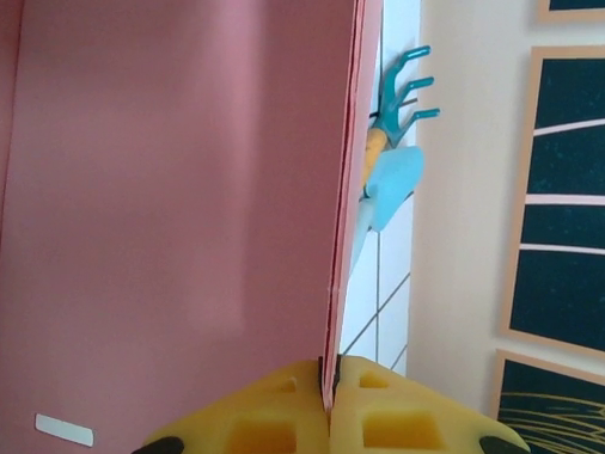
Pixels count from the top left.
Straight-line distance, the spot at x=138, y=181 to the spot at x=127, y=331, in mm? Roughly 44 millimetres
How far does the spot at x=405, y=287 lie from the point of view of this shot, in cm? Roughly 54 centimetres
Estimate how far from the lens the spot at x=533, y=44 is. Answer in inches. Roughly 17 inches
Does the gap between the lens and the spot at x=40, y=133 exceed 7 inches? No
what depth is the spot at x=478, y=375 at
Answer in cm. Roughly 60 centimetres
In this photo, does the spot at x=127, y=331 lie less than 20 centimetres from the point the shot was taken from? Yes
